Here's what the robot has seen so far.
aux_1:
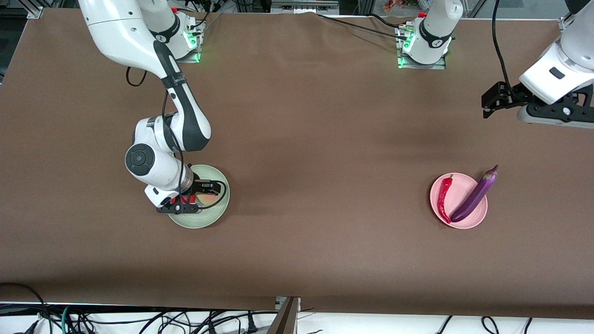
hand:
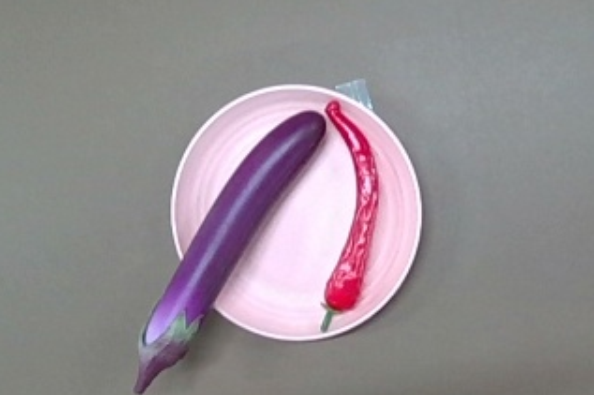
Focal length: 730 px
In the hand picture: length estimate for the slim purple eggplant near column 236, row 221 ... 23.2 cm
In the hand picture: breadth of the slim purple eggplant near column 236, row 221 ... 3.6 cm
